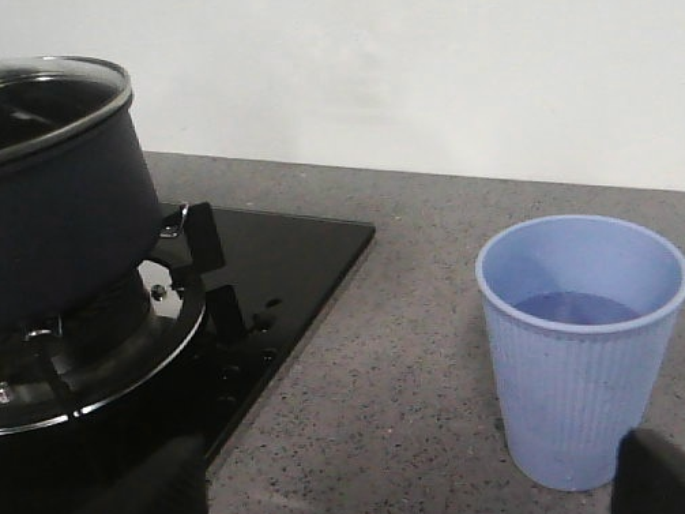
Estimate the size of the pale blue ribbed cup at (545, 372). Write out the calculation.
Physical size ≈ 12.0 cm
Edge pixels: (513, 460), (604, 216)
Apparent size = √((604 − 513)² + (460 − 216)²) = 260 px
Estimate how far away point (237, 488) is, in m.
0.33
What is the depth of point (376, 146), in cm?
59.1
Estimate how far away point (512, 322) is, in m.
0.25
